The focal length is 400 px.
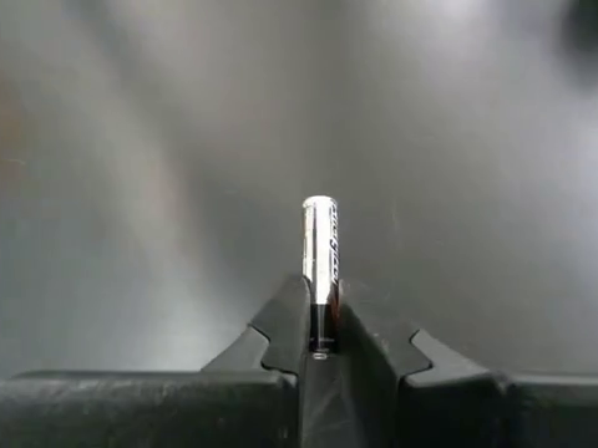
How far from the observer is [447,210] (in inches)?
6.38

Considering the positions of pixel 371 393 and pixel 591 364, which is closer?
pixel 371 393

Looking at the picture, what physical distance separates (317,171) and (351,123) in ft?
0.096

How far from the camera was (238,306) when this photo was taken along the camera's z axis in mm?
151

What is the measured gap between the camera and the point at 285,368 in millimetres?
60

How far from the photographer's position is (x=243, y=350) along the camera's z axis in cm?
6.6

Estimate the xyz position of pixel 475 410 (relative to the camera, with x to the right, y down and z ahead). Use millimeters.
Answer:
(17, 18, 40)

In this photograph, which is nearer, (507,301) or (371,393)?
(371,393)

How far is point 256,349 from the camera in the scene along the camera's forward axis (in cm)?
6.6

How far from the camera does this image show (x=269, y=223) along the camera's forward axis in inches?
6.44

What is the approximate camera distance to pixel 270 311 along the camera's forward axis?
8.2 centimetres

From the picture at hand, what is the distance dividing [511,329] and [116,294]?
0.483 feet

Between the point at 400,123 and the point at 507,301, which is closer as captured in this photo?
the point at 507,301

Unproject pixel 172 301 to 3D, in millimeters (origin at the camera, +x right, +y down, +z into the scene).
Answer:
(-49, 30, 153)

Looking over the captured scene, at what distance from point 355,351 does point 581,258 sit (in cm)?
11.9

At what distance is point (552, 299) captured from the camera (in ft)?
0.481

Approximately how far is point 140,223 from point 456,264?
0.128m

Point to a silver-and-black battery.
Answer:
(319,269)
